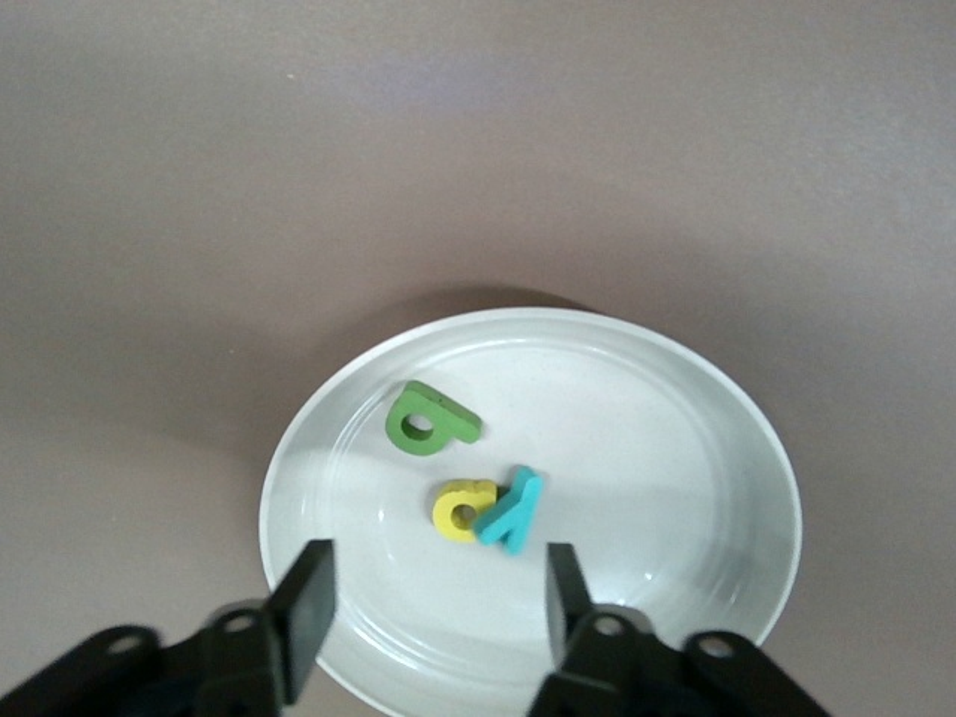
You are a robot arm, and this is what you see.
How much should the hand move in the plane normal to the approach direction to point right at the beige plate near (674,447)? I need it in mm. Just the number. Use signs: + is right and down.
83, -21
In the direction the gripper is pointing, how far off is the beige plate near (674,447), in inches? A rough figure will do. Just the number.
2
